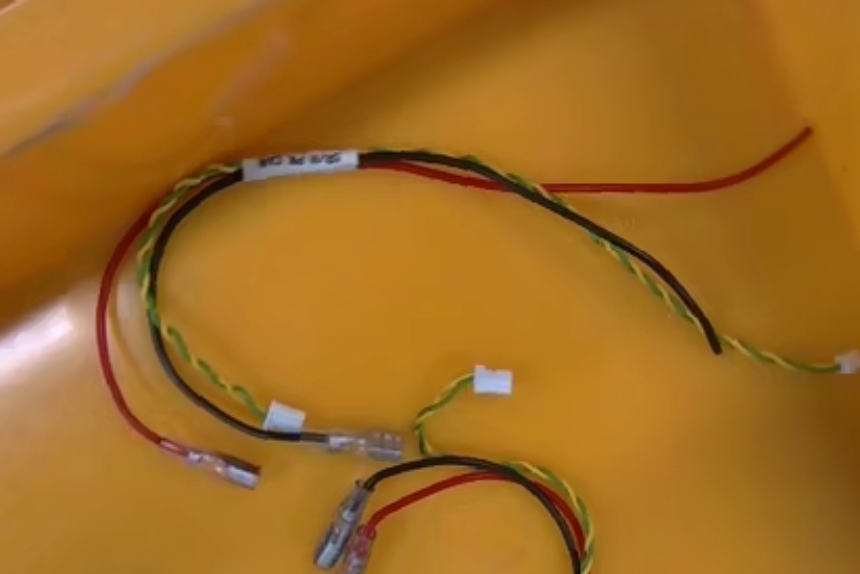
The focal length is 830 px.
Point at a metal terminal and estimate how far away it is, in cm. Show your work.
Location: (353, 506)
Edges: (320, 568), (363, 487)
Size in pixels = √((363 − 320)² + (568 − 487)²) = 92 px
Physical size ≈ 2.2 cm
Distance from the camera = focal length × physical size ÷ size in pixels = 830 × 2.2 ÷ 92 = 19.8 cm
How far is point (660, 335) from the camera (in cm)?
18.3
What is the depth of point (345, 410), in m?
0.185
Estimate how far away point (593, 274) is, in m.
0.180
